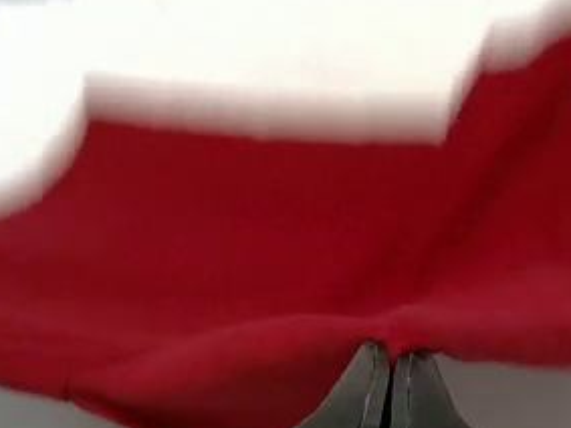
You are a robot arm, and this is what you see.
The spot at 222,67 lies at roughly 31.9 inches from the camera.
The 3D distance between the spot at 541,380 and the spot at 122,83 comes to 21.3 inches.
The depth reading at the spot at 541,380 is 19.8 inches.
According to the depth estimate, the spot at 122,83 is 33.7 inches from the camera.
